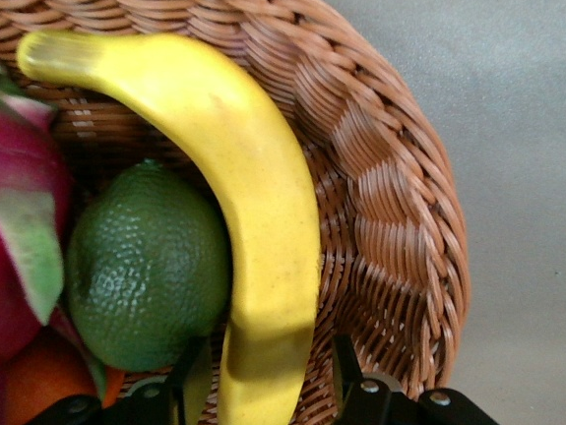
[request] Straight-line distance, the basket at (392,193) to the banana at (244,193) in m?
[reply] 0.052 meters
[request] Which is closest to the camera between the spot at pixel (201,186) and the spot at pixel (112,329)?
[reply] the spot at pixel (112,329)
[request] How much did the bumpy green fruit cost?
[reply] Can't tell from the photo
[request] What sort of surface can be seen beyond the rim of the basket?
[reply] A plain grey surface
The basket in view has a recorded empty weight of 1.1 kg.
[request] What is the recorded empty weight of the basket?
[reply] 1.1 kg
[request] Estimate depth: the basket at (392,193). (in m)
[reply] 0.134 meters
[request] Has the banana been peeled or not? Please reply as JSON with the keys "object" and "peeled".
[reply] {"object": "banana", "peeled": false}
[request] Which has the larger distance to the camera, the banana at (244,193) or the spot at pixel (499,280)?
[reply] the spot at pixel (499,280)
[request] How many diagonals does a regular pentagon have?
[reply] A regular pentagon has five diagonals.
